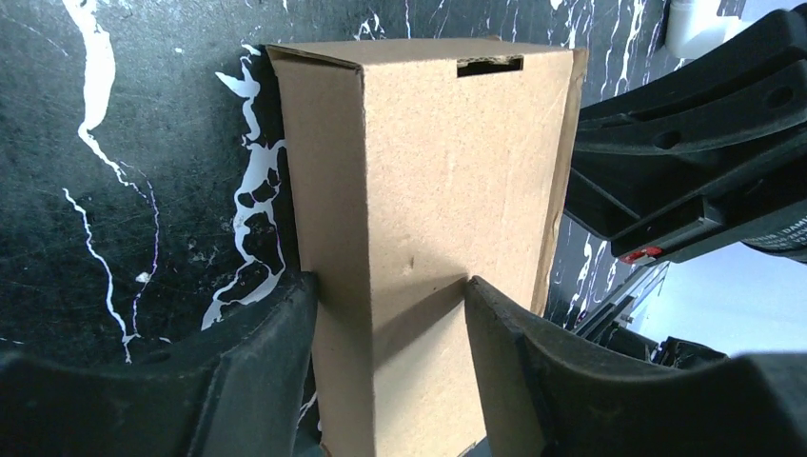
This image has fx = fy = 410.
Figure out the distance from the fingertips to the brown corrugated cardboard box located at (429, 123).
(A) 11 mm (B) 63 mm (C) 35 mm (D) 19 mm
Answer: B
